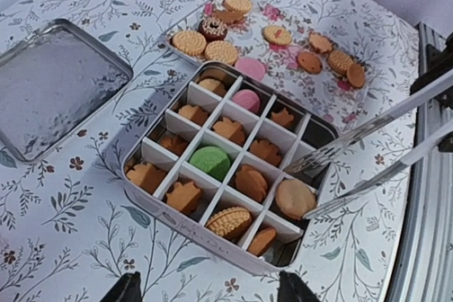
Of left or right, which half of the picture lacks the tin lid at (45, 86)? right
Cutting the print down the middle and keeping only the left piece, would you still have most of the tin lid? yes
